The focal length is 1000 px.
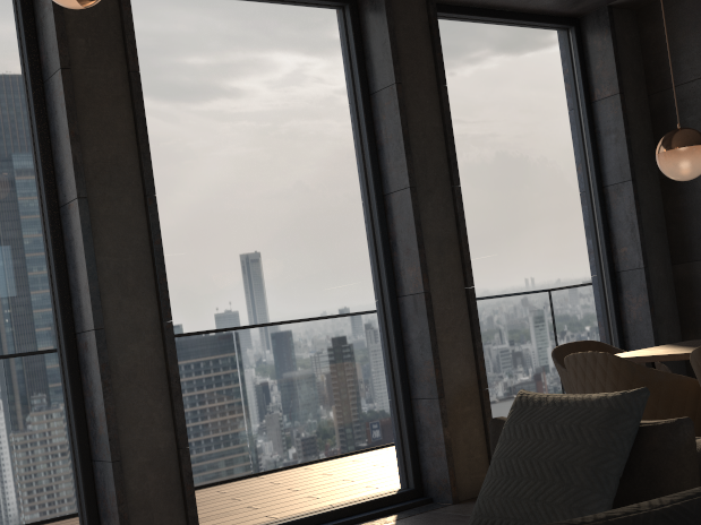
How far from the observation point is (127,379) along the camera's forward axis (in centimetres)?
462

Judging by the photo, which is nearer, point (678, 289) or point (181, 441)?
point (181, 441)

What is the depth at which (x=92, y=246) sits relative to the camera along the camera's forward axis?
4582 mm

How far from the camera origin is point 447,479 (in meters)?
5.56

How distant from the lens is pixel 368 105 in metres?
5.90

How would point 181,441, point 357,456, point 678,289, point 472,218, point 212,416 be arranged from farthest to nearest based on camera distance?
point 678,289
point 472,218
point 357,456
point 212,416
point 181,441

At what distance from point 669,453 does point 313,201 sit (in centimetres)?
329

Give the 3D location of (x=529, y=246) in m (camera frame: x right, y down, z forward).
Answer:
(1.18, -0.11, 6.54)

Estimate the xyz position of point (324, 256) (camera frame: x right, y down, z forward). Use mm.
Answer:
(-145, -33, 5635)

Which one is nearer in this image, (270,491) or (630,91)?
(270,491)

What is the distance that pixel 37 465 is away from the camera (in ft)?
15.1

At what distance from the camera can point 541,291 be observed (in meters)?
6.55

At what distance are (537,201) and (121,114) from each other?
298 centimetres

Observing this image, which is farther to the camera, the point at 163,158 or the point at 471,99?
the point at 471,99

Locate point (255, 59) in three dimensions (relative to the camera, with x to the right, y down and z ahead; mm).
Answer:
(-519, -1111, 5557)

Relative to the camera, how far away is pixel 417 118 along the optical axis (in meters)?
5.80

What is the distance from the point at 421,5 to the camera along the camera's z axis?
19.5ft

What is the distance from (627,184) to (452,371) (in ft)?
6.71

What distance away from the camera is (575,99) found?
6974 millimetres

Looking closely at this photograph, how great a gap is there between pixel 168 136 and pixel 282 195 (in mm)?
711

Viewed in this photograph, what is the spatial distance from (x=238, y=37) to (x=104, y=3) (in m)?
0.89

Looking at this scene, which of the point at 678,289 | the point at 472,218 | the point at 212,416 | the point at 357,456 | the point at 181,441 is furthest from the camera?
the point at 678,289

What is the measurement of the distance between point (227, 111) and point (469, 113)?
68.1 inches
